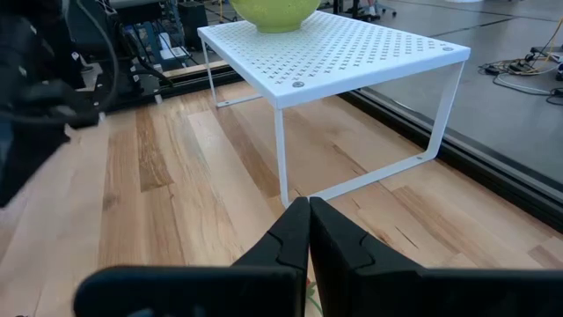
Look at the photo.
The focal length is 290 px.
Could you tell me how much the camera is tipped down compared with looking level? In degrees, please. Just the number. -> 36
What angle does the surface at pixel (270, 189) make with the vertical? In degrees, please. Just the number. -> 90
